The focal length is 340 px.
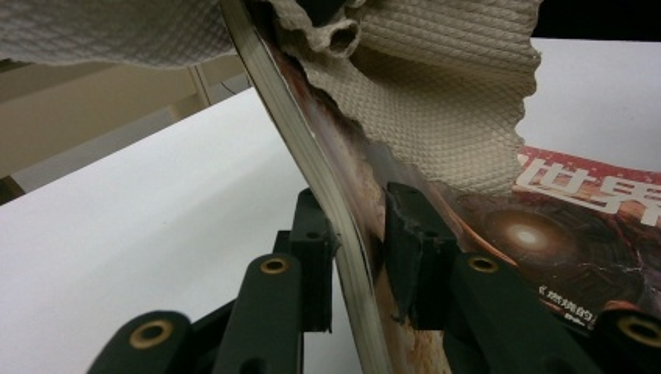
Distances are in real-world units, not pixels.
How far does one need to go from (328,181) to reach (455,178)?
72 mm

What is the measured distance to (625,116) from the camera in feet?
1.000

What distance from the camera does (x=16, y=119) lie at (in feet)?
3.697

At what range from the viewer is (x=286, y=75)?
84 millimetres

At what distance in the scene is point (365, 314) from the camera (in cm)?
8.4

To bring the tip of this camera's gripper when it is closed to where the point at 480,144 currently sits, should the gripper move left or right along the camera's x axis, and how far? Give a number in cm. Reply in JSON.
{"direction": "right", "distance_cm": 5.2}

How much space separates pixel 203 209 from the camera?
0.947ft

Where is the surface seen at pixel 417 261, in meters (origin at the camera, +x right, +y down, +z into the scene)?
(0.019, 0.016, 0.074)

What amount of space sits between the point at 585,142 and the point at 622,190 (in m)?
0.071

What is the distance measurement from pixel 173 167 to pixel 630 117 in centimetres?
44.1

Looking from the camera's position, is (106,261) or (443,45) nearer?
(443,45)

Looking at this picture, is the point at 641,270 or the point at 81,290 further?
the point at 81,290

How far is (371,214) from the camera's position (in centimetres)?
10.0

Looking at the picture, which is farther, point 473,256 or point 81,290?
point 81,290

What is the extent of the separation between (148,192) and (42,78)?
1.189m

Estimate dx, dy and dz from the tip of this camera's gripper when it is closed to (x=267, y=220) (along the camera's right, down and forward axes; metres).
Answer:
(-0.059, 0.018, 0.151)

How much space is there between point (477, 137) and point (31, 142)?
1.523 meters

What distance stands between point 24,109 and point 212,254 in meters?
1.331

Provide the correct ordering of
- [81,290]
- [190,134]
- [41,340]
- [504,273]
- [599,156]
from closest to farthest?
[504,273] < [41,340] < [81,290] < [599,156] < [190,134]

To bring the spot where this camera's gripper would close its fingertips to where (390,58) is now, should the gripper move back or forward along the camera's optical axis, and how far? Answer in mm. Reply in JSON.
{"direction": "forward", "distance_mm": 23}

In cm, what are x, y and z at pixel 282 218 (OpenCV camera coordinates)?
(-3.7, 2.4, 26.3)

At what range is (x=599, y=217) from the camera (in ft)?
0.688

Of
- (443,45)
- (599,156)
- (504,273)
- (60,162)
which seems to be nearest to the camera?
(504,273)

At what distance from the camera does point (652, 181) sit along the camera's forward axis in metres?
0.230

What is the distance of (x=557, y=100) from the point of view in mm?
346

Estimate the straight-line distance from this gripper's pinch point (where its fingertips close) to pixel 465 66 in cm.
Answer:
6.8

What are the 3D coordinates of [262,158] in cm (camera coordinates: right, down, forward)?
(-6.9, -3.0, 34.3)
